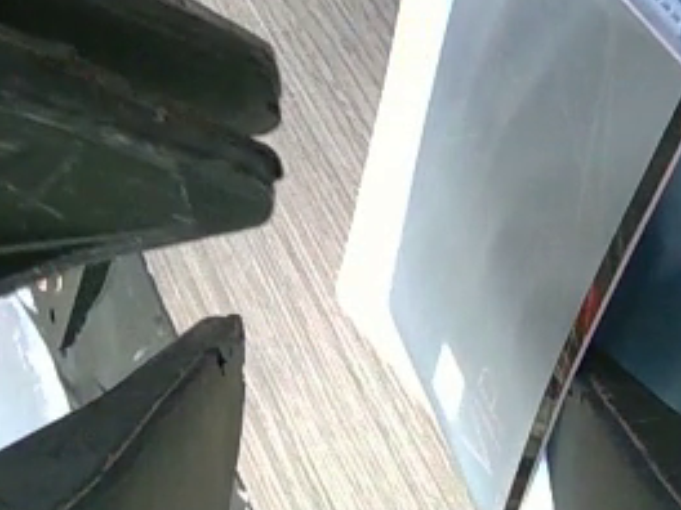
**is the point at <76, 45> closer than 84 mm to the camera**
no

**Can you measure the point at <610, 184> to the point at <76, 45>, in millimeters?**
76

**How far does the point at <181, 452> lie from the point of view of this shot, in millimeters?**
110

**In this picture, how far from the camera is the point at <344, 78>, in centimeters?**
19.4

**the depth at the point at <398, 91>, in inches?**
6.8

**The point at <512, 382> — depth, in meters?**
0.138

